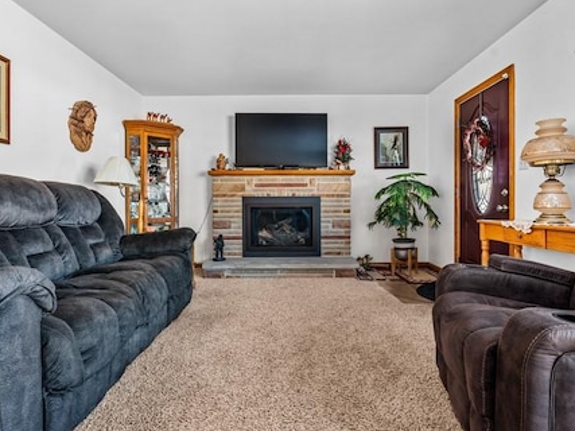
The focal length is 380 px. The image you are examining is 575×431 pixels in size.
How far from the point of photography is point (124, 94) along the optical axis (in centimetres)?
471

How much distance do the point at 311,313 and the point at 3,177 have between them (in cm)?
232

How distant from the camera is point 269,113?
16.8 feet

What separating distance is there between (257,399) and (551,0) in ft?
11.1

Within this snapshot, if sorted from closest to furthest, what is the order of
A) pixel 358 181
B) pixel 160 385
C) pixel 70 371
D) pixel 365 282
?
1. pixel 70 371
2. pixel 160 385
3. pixel 365 282
4. pixel 358 181

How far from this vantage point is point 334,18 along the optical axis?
9.96 ft

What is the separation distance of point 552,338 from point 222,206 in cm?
446

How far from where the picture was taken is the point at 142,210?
14.7 feet

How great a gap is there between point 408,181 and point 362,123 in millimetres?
1087

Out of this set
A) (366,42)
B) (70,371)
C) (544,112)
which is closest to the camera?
(70,371)

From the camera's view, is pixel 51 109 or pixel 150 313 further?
pixel 51 109

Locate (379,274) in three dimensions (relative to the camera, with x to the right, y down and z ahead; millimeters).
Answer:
(1183, 752, 4931)

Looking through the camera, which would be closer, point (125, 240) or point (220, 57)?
point (125, 240)

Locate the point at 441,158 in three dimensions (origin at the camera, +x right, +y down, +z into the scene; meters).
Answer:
(2.02, -0.76, 4.98)

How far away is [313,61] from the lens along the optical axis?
13.1ft

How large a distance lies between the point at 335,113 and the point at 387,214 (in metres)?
1.59

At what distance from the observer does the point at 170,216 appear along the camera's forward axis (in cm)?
491

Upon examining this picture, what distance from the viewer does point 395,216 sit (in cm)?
488

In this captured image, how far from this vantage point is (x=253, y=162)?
16.8ft

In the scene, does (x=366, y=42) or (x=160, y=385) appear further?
(x=366, y=42)

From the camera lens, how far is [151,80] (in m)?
4.59

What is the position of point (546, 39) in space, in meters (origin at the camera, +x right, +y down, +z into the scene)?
(1.98, -1.35, 2.88)

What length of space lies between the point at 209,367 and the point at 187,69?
3.31m
